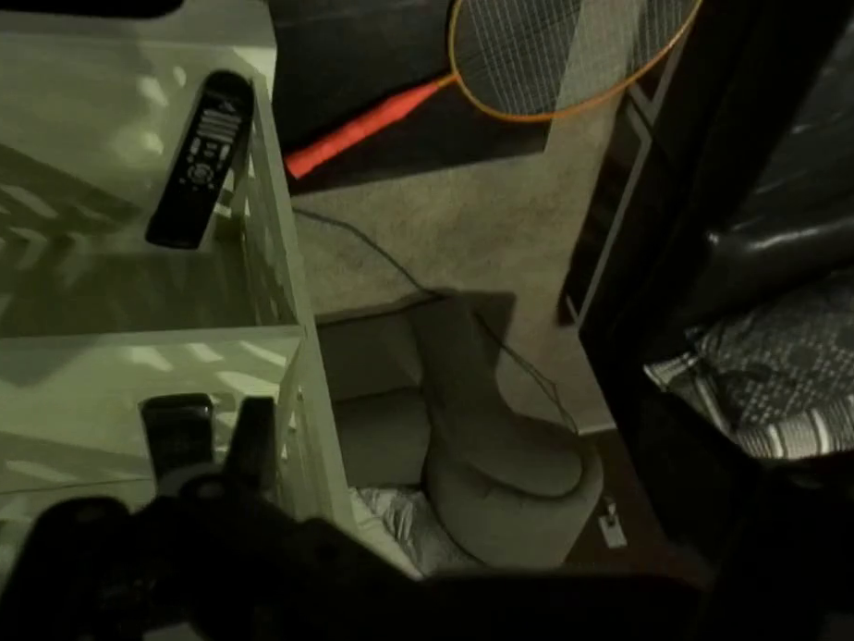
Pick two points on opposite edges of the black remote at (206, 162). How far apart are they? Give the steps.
True size ~ 5.3 cm
Endpoints: (178, 152), (227, 171)
Size in the image = sqrt((227 - 178)**2 + (171 - 152)**2) = 53 px
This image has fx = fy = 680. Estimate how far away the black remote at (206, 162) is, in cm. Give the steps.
Distance from the camera = focal length * true size / size in the image = 680 * 5.3 / 53 = 68.0 cm
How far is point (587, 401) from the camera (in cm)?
255.6
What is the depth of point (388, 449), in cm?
168.0
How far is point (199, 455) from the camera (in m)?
0.563
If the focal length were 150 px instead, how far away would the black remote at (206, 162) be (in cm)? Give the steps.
Distance from the camera = focal length * true size / size in the image = 150 * 5.3 / 53 = 15.0 cm
